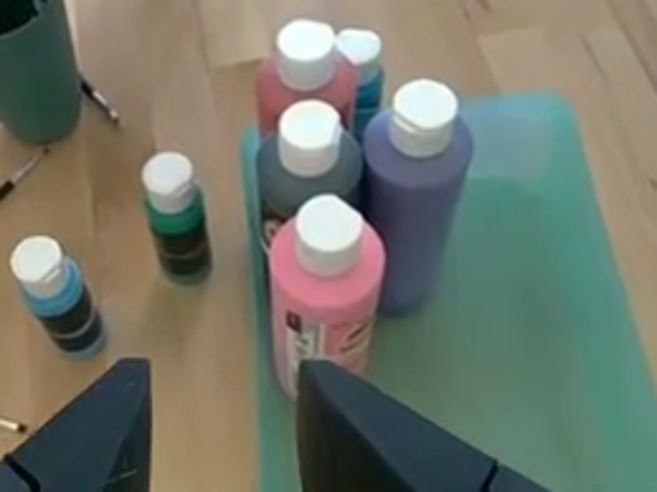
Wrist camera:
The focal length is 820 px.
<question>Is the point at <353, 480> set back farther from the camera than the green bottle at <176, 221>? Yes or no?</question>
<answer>no</answer>
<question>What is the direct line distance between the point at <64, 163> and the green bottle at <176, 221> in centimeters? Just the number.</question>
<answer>15.2</answer>
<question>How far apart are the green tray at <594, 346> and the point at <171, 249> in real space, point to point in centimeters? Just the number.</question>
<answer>24.1</answer>
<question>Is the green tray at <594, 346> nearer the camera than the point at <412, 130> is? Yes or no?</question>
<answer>no</answer>
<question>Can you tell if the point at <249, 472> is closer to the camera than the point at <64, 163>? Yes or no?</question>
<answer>yes</answer>
